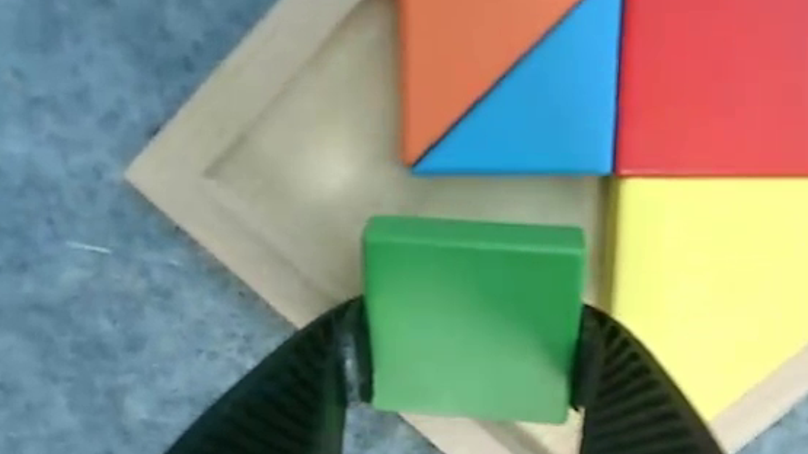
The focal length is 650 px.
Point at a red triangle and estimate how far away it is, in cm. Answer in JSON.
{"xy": [760, 61], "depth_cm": 10.9}
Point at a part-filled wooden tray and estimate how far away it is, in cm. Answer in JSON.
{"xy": [275, 163], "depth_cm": 12.0}
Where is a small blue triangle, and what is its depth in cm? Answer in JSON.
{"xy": [543, 122], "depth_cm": 11.1}
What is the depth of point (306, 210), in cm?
12.2
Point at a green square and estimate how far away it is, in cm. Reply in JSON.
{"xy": [472, 300], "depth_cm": 10.8}
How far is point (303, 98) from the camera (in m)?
0.117
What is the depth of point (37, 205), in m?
0.125
